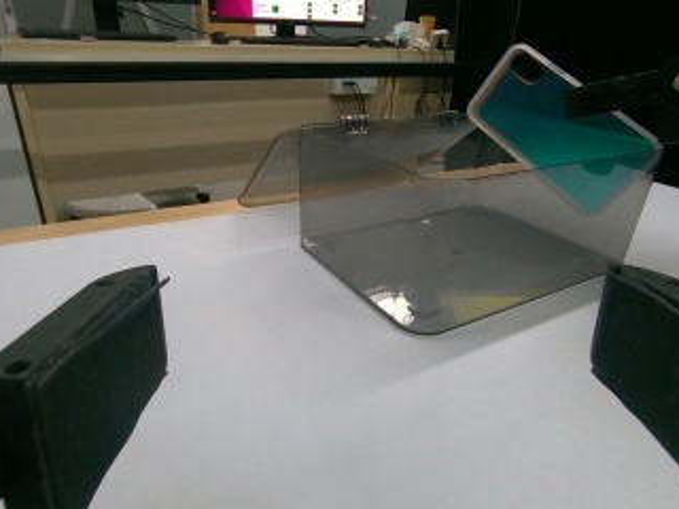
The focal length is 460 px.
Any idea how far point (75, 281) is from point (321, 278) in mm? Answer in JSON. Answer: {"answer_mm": 175}
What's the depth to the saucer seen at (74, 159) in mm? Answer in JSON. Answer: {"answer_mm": null}
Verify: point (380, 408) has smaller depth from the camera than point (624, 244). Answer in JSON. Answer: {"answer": true}
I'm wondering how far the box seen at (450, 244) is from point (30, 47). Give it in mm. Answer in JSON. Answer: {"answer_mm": 1285}
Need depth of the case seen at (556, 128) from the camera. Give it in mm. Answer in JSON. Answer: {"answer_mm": 376}
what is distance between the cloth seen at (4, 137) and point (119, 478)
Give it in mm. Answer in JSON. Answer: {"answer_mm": null}
